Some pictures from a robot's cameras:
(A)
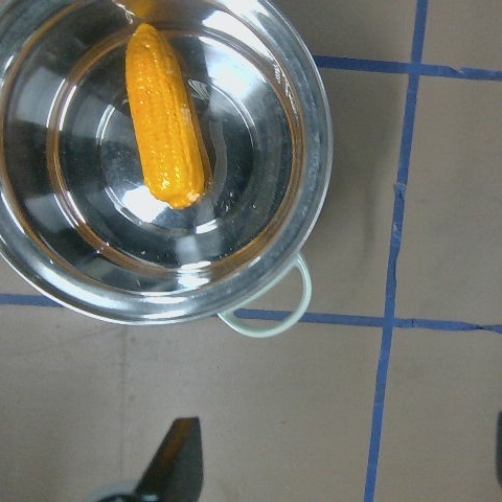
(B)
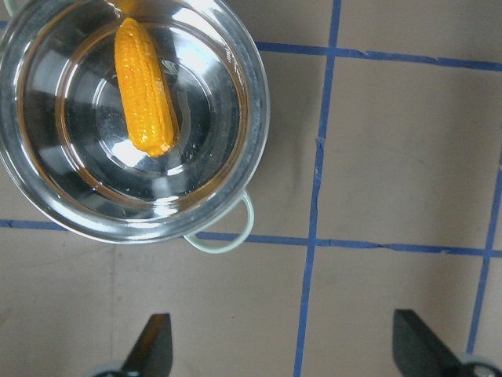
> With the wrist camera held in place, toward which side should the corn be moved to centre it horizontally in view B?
Right
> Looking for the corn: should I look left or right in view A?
Left
